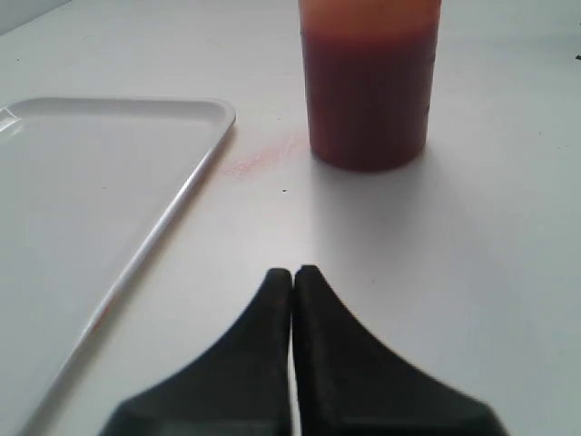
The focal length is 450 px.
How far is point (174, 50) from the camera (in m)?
0.45
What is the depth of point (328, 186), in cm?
24.7
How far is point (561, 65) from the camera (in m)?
0.34
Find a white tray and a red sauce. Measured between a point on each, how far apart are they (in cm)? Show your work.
White tray: pixel (97, 173), depth ≈ 27.9 cm
Red sauce: pixel (368, 81), depth ≈ 21.4 cm
Gap in the image plane ≈ 16.2 cm
Depth gap = 27.9 − 21.4 = 6.5 cm
Distance = √(gap in the image plane² + depth gap²) = √(16.2² + 6.5²) = 17.5 cm
